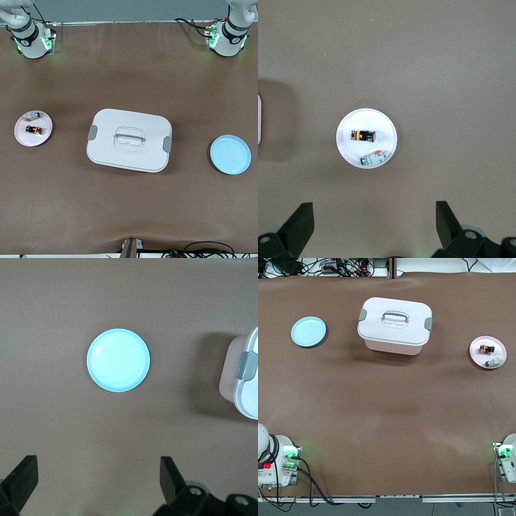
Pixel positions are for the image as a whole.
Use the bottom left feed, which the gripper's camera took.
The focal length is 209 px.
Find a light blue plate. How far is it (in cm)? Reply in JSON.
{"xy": [118, 361], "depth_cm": 62.6}
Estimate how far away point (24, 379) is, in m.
0.645
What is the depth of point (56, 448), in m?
0.674
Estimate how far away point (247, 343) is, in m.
0.480
